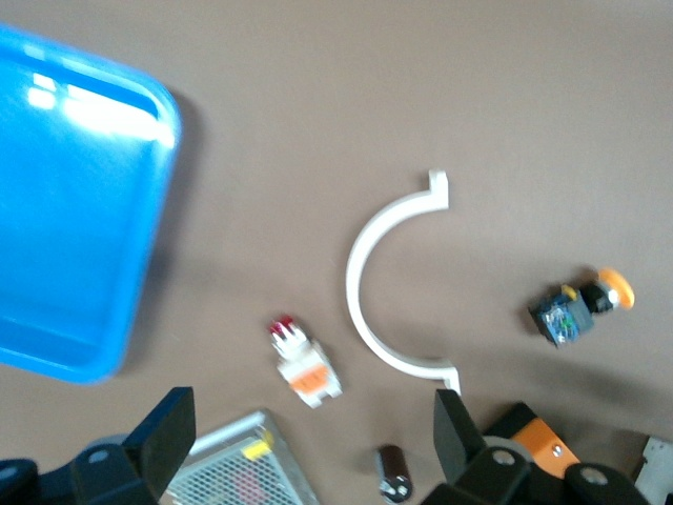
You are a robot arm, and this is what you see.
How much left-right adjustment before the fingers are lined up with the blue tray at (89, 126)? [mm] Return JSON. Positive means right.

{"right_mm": -200}

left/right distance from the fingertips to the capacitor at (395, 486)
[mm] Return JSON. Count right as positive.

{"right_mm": 59}

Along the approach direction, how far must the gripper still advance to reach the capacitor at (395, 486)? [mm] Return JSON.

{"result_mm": 174}

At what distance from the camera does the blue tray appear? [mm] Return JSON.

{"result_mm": 339}

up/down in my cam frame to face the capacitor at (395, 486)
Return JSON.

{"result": "down"}

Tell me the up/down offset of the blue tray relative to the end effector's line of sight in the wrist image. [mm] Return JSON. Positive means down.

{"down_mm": -156}

